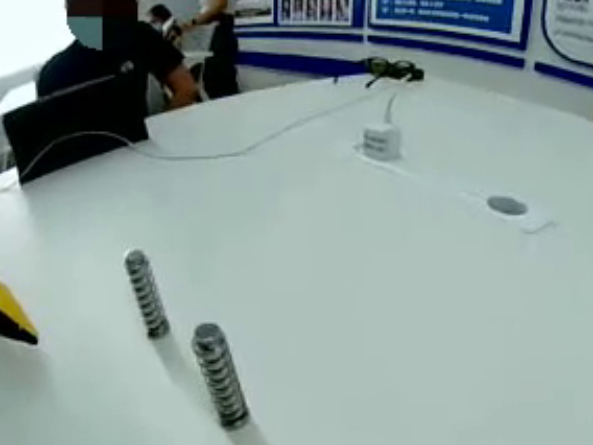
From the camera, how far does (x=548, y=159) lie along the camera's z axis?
1.711 feet

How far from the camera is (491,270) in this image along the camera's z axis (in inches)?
11.74

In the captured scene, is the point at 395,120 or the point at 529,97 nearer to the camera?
the point at 395,120

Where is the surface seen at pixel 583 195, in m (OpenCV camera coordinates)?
(0.317, -0.043, 0.421)

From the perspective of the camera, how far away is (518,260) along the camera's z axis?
0.31 meters

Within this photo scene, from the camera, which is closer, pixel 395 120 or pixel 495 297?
pixel 495 297

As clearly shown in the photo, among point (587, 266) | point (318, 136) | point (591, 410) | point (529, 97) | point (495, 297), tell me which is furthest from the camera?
point (529, 97)

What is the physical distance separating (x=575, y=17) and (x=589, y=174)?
1.72 m

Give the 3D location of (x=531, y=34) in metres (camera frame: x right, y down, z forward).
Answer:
(1.104, -1.014, 1.863)

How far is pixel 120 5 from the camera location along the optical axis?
928mm

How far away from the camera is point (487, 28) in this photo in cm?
206.5

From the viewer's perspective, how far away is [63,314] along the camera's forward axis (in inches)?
11.56

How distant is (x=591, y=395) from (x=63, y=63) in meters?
1.24

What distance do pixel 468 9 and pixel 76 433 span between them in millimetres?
2542

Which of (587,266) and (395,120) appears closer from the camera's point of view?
(587,266)

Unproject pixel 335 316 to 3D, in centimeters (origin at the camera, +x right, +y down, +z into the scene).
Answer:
(2.3, 5.8, 26.6)

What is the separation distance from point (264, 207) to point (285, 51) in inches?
143.37

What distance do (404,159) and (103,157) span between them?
1.469 feet

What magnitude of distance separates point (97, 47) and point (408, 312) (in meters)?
1.05

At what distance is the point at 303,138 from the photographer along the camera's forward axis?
1.975ft

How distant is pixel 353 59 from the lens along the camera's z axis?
9.954 feet

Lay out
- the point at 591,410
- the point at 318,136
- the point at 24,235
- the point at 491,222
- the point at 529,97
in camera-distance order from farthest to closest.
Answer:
1. the point at 529,97
2. the point at 318,136
3. the point at 24,235
4. the point at 491,222
5. the point at 591,410

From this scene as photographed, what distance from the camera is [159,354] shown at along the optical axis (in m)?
0.25
